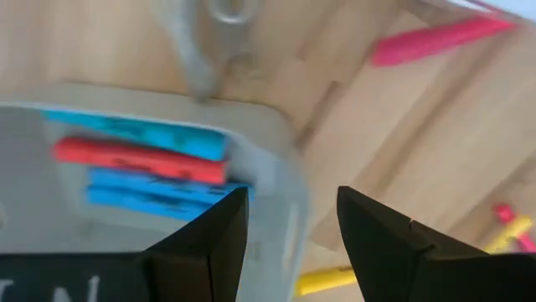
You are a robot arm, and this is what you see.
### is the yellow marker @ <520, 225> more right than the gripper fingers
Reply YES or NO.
YES

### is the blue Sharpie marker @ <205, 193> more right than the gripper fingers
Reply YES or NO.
NO

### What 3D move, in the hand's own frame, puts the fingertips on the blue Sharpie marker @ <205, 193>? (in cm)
left by 5.6 cm / down by 3.7 cm / forward by 7.5 cm

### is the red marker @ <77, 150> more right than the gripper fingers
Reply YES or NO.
NO

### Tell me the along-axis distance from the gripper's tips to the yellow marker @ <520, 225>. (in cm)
about 6.5 cm

